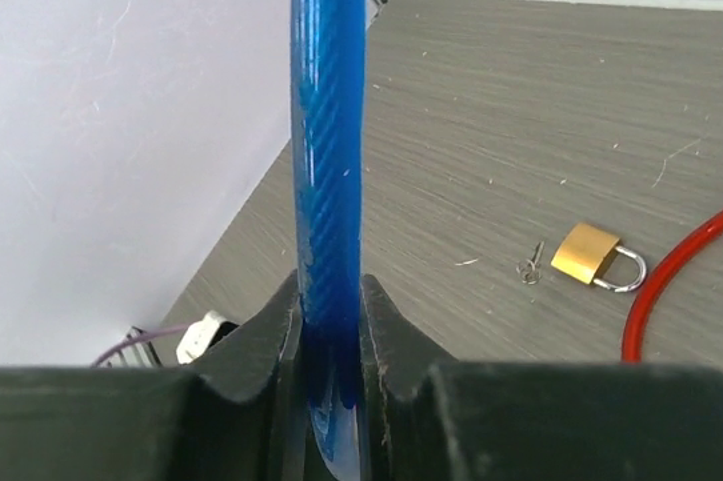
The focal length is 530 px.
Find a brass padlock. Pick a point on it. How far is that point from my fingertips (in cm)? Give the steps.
Where the fingertips would meet: pixel (333, 282), depth ≈ 14.9 cm
Brass padlock: pixel (590, 249), depth ≈ 44.5 cm
Forward = object depth - fingertip depth = 44.5 - 14.9 = 29.6 cm
Right of the fingertips ≈ 21.5 cm
Down from the fingertips ≈ 0.8 cm
Total distance = √(forward² + right² + down²) = √(29.6² + 21.5² + 0.8²) = 36.6 cm
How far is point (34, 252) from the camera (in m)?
0.78
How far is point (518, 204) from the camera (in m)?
0.53
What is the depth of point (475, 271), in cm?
52.8
